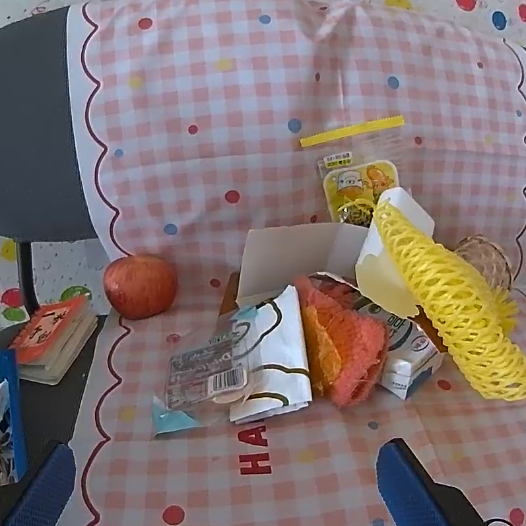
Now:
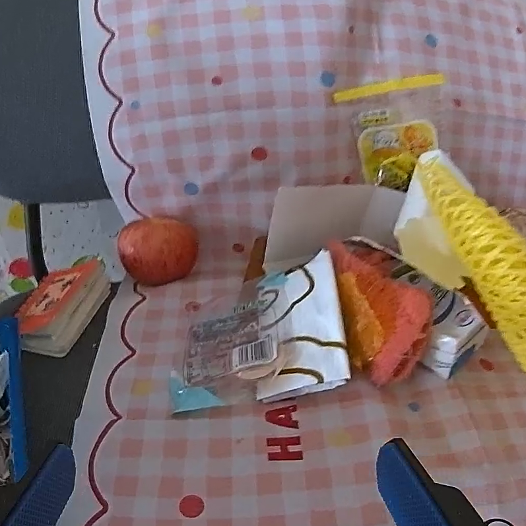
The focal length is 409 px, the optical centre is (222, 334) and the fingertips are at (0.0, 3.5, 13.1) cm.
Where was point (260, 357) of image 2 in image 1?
[232, 384]
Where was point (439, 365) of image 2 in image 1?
[397, 387]
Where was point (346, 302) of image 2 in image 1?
[309, 333]
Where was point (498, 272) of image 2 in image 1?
[442, 303]
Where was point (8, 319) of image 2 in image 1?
[6, 351]
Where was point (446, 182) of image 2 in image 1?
[397, 222]
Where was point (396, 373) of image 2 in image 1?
[354, 395]
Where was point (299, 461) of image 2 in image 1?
[268, 475]
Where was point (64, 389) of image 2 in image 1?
[57, 413]
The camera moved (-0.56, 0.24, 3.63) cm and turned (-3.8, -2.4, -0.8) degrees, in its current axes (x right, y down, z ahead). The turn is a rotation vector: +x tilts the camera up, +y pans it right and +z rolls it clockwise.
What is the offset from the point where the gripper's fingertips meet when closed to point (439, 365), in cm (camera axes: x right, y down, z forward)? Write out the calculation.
Same point in image 1: (397, 387)
Lens distortion: too large to triangulate
Depth by eye ~ 27.3 cm
Right of the camera ~ 16.2 cm
Down from the camera ~ 2.3 cm
From the fingertips = (right, down, depth) - fingertips = (16.2, 2.3, 27.3) - (0.0, 3.5, 13.1) = (16.2, -1.2, 14.2) cm
Is that point where the fingertips would close? no
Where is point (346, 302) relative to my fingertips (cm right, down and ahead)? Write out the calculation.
Same point in image 1: (309, 333)
Lens distortion: too large to triangulate
Depth by eye ~ 28.9 cm
Right of the camera ~ 9.1 cm
Down from the camera ~ -2.4 cm
From the fingertips = (right, down, depth) - fingertips = (9.1, -2.4, 28.9) - (0.0, 3.5, 13.1) = (9.1, -5.9, 15.8) cm
Is that point where the fingertips would close? no
